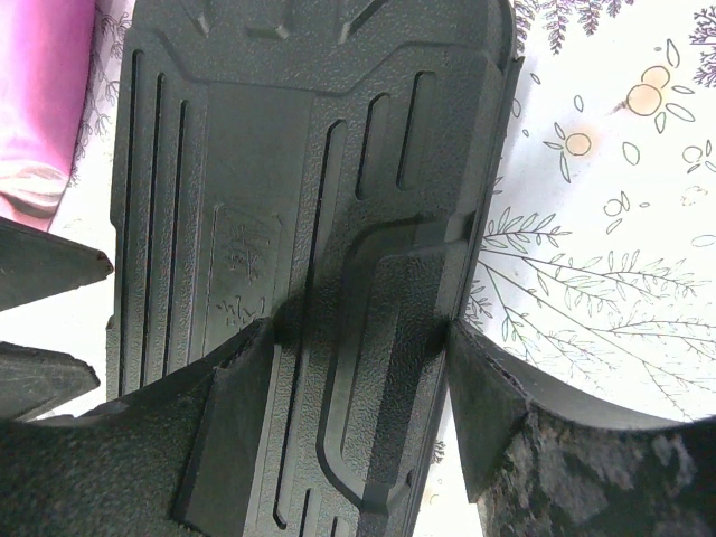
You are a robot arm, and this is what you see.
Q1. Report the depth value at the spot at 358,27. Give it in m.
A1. ~0.121 m

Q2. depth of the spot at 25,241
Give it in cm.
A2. ~18.7 cm

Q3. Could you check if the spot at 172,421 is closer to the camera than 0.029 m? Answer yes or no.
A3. no

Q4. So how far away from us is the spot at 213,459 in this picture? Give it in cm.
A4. ~8.7 cm

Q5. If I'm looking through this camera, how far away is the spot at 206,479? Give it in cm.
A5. ~8.3 cm

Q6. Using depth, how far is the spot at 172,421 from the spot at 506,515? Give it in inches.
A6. ~2.6 in

